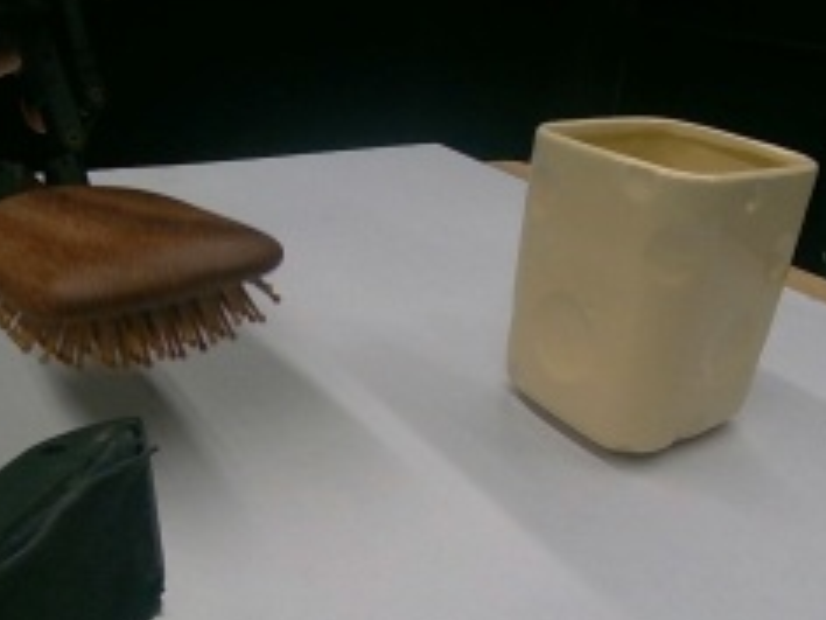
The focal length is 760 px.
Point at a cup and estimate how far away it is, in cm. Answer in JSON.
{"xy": [666, 208], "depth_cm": 23.7}
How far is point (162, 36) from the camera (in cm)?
85.6
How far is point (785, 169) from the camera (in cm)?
25.3
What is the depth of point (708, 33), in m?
1.278
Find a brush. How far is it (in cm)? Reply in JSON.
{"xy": [113, 267], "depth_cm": 24.1}
